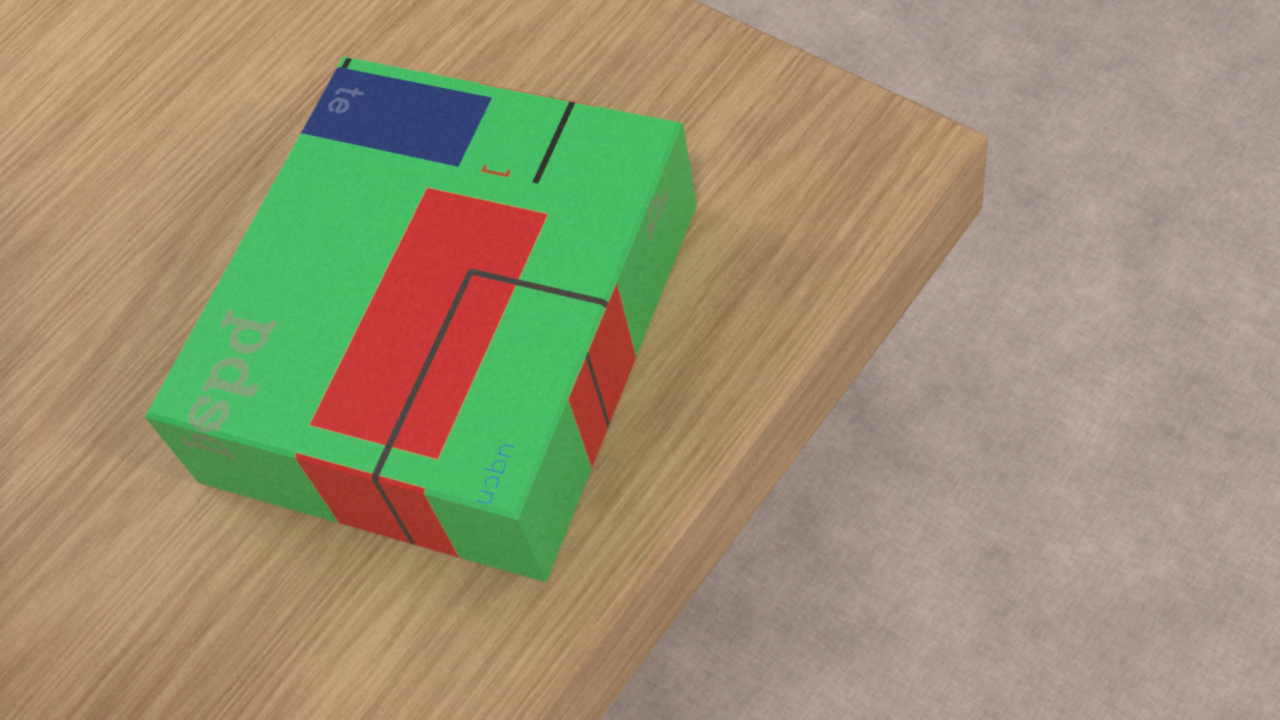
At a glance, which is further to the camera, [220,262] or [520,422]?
[220,262]

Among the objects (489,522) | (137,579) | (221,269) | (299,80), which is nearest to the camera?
(489,522)

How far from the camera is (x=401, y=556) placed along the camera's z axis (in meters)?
0.300

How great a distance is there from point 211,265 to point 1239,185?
123.5cm

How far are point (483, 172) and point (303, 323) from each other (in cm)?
4.4

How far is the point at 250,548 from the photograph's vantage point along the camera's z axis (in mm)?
305

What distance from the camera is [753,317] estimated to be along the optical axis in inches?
12.46

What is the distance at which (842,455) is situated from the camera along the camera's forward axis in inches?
52.18

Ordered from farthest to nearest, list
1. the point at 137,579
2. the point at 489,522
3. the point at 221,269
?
1. the point at 221,269
2. the point at 137,579
3. the point at 489,522

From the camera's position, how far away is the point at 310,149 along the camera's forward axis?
1.036 ft

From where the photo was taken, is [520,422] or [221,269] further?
[221,269]

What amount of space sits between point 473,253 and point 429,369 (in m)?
0.025

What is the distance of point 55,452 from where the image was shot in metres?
0.322

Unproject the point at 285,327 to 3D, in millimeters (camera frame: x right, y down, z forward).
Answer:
(-64, -6, 295)

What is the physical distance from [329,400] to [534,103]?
0.072m

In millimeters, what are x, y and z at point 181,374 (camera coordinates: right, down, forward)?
(-82, 3, 293)

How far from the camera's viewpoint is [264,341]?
29.4cm

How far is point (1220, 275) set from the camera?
4.478 ft

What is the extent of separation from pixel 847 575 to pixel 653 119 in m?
1.000

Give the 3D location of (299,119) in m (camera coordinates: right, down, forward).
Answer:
(-0.075, -0.053, 0.358)

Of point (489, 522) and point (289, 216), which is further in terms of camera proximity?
point (289, 216)

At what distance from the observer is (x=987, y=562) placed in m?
1.262
